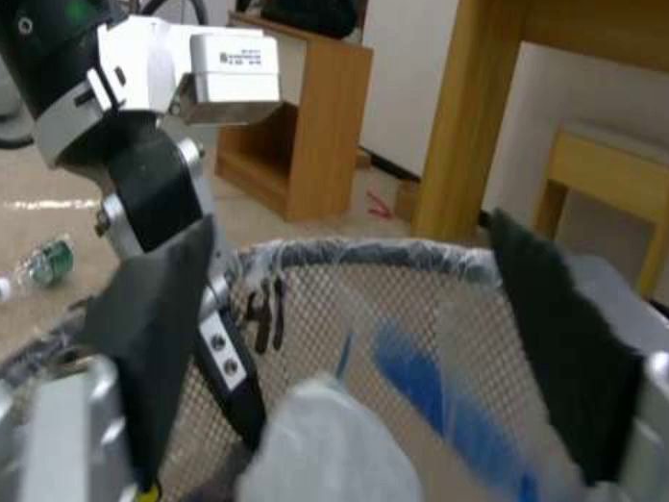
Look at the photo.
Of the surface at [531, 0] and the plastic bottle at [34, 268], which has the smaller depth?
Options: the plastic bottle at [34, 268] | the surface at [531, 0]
the plastic bottle at [34, 268]
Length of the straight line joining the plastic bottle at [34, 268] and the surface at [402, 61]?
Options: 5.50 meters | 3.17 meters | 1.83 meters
1.83 meters
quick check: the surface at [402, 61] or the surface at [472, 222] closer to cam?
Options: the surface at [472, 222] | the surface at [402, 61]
the surface at [472, 222]
